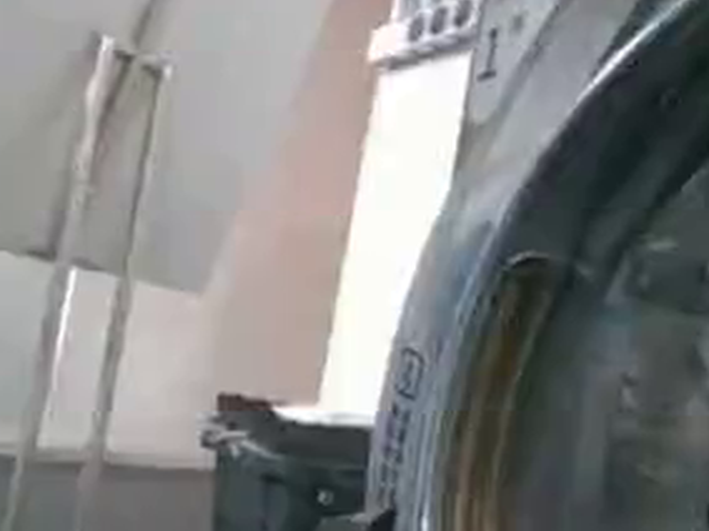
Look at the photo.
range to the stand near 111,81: 1.5 m.
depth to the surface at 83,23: 1.4 m.
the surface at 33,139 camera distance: 1.4 m.
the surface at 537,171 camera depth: 0.3 m.
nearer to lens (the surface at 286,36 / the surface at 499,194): The surface at 499,194.
